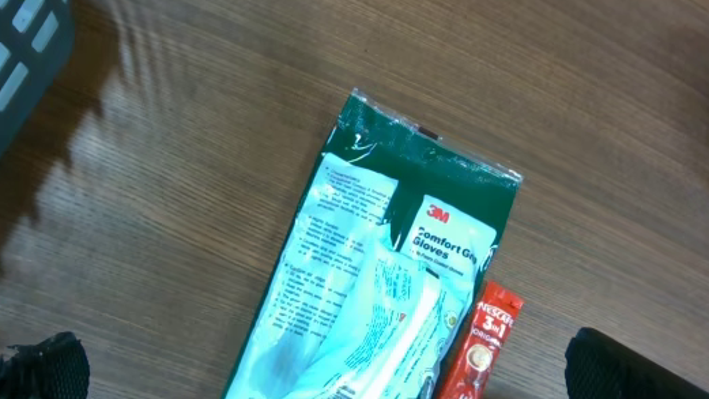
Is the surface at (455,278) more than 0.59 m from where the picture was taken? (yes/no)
No
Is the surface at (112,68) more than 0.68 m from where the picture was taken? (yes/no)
No
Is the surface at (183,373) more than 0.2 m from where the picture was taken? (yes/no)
Yes
